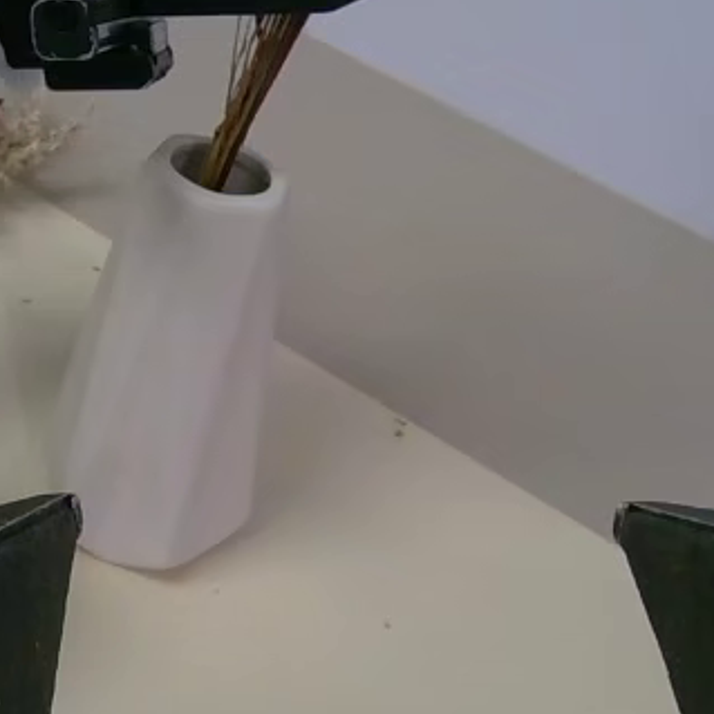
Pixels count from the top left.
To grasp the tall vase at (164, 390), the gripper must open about 6.2 centimetres.
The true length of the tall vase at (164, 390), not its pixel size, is 15.3 centimetres.
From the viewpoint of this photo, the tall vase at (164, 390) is 28.2 centimetres away.
